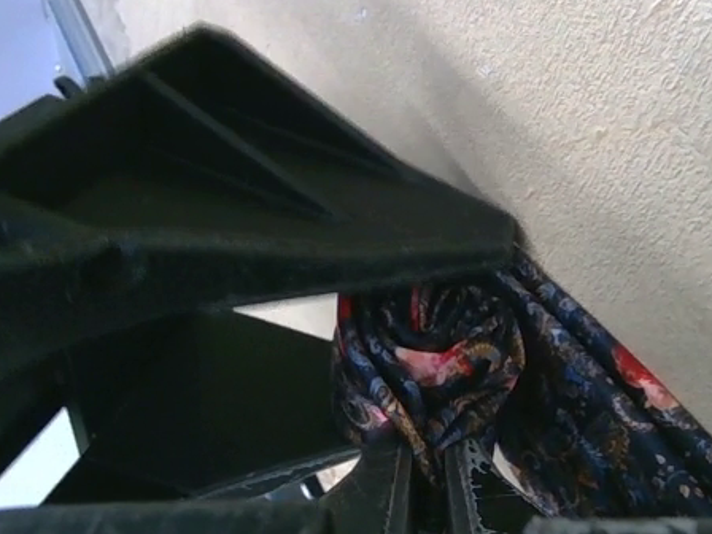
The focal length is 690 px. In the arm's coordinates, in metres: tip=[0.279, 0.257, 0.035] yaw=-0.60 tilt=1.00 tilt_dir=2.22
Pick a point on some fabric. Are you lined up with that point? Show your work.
Fabric: at (474, 358)
Spot straight below the gripper: (510, 397)
Gap right in the picture ≈ 0.004 m
Gap up in the picture ≈ 0.017 m
Picture right, in the arm's axes = (cos(yaw), sin(yaw)) = (cos(-0.60), sin(-0.60)) = (0.825, -0.565)
Picture up, in the arm's axes = (-sin(yaw), cos(yaw)) = (0.565, 0.825)
Move = gap right × picture right + gap up × picture up = 0.004 × (0.825, -0.565) + 0.017 × (0.565, 0.825) = (0.013, 0.012) m
New position = tip + move = (0.279, 0.257) + (0.013, 0.012) = (0.292, 0.269) m
Length of the move = √(0.013² + 0.012²) = 0.018 m
Lined up (within 0.02 m)? 0.018 < 0.02, so yes
